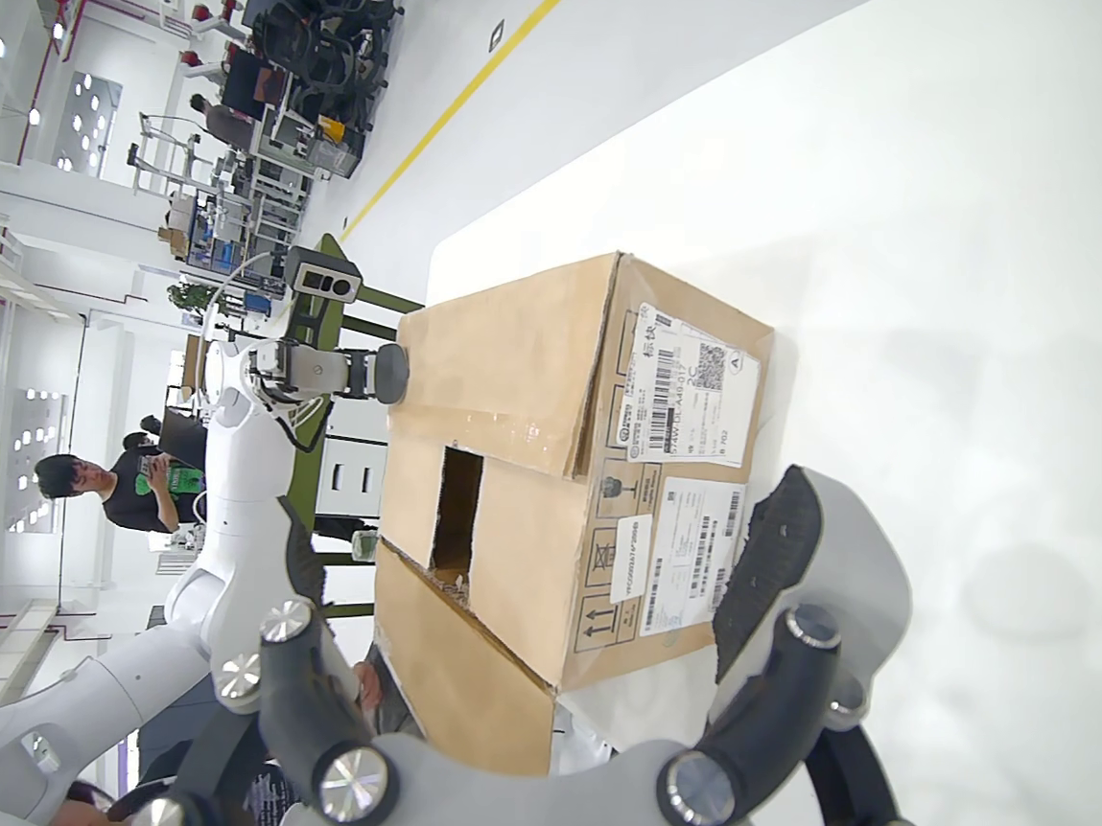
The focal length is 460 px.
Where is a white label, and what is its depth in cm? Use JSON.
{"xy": [699, 513], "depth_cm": 29.2}
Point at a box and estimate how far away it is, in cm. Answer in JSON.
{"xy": [575, 418], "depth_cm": 23.7}
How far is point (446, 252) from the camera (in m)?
0.780
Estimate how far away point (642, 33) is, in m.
1.378
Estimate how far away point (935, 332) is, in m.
0.245
